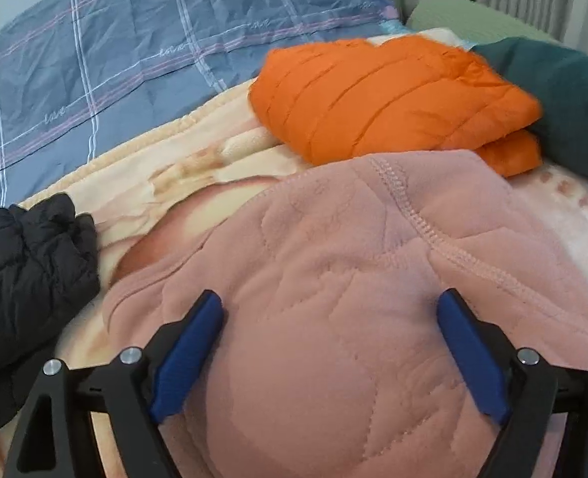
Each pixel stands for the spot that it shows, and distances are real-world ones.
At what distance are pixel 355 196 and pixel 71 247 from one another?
26.8 cm

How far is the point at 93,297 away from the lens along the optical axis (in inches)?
9.19

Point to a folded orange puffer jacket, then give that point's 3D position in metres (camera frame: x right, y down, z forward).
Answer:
[388,103], at (0.077, -0.112, 0.232)

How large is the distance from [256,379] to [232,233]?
6.9 cm

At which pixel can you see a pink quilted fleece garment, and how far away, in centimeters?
(353, 294), 11.5 centimeters

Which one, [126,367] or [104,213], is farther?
[104,213]

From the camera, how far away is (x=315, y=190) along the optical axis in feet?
0.478

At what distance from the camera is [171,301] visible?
130mm

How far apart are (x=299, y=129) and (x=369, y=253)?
0.695 ft

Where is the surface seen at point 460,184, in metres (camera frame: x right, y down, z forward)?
(0.086, -0.028, 0.142)

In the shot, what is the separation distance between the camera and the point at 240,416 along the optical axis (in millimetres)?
94

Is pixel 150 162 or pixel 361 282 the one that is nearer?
pixel 361 282

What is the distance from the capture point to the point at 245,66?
2.206ft

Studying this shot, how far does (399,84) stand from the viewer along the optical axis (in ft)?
0.796

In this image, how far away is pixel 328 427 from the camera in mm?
87

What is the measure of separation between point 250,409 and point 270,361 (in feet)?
0.064

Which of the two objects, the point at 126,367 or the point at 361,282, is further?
the point at 361,282

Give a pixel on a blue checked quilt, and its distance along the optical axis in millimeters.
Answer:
[152, 38], 630 millimeters

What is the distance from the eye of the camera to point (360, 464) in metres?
0.078

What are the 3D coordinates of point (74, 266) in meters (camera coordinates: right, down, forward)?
(-0.200, 0.030, 0.229)
